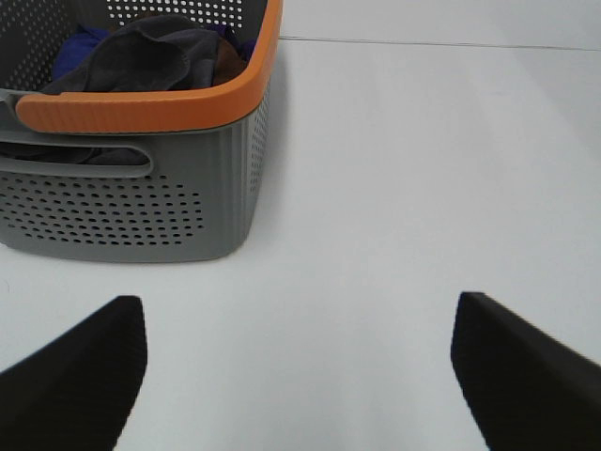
The basket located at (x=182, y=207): left or right of the hand? -> left
how far forward must the claw go to be level with the basket
Answer in cm. Just the number. -> 23.5
